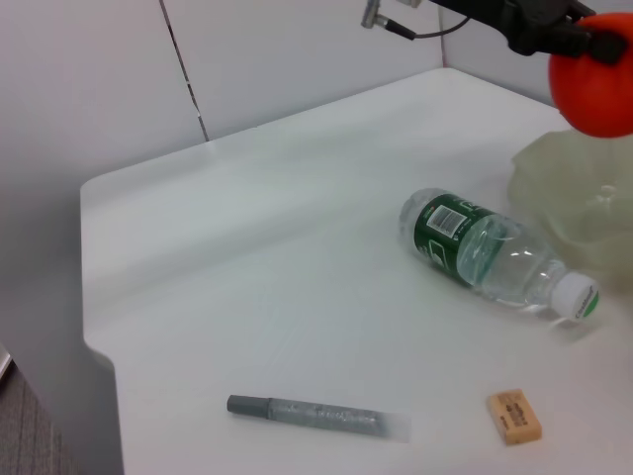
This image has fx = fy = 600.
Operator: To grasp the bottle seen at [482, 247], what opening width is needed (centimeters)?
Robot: Approx. 6.6 cm
